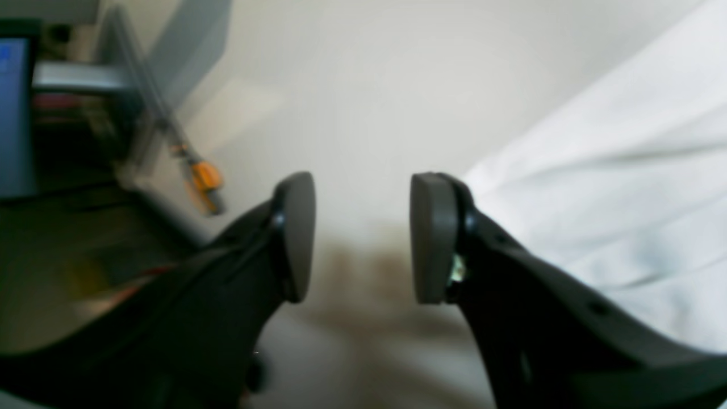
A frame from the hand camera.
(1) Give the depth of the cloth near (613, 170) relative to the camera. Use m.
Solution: Roughly 0.15 m from the viewpoint.
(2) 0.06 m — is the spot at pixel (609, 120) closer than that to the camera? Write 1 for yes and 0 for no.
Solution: 0
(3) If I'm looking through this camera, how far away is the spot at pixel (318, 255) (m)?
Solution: The depth is 0.33 m.
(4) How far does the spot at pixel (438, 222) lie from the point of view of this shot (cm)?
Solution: 9 cm, roughly.
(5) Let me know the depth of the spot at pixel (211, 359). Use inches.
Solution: Looks like 3 in.
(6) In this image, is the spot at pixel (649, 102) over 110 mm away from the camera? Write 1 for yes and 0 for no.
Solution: 1
